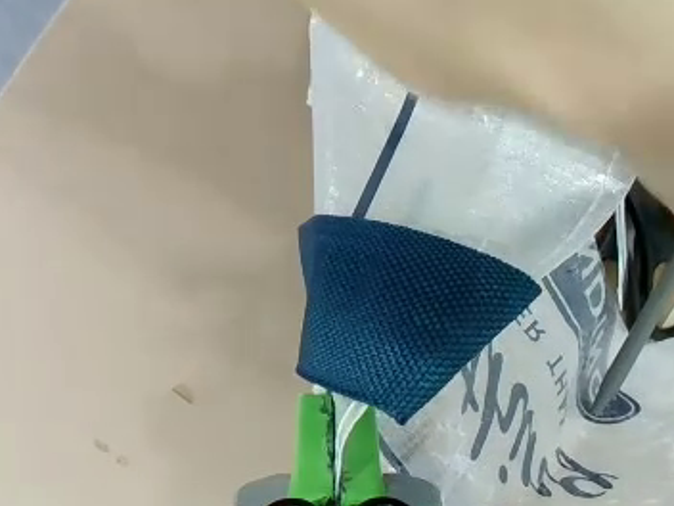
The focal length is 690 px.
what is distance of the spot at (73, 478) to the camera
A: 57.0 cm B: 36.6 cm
B
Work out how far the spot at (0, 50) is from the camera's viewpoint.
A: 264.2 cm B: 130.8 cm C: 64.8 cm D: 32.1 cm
B
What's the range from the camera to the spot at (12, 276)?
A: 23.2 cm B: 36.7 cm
B
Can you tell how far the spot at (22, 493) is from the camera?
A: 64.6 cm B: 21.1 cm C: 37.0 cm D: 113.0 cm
C
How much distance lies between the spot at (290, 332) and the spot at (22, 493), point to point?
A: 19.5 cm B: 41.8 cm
A
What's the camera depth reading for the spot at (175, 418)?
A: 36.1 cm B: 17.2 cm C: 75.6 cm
A
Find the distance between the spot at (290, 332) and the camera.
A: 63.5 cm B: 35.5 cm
B
